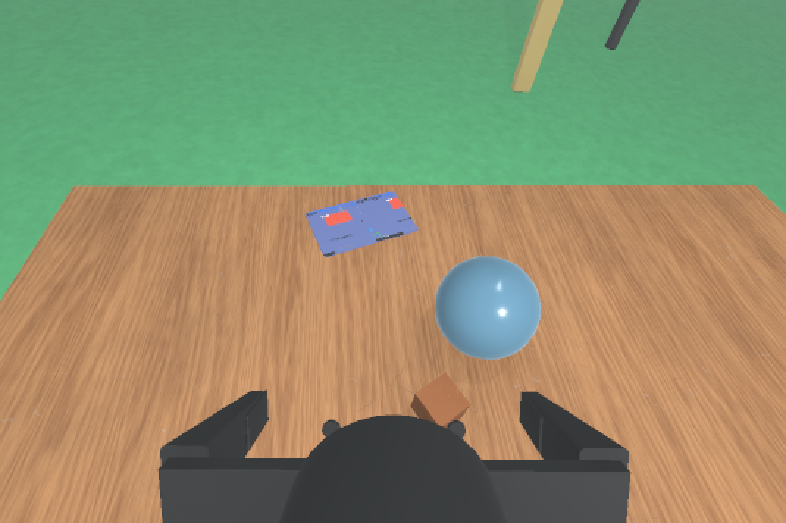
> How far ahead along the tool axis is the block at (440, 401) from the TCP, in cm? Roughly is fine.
6 centimeters
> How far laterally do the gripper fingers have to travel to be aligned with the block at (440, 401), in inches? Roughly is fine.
right: 1 inch
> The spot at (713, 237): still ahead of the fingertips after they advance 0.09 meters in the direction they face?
yes
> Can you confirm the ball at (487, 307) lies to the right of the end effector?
yes
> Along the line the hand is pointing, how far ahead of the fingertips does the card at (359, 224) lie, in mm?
181 millimeters
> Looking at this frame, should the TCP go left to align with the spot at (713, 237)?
no
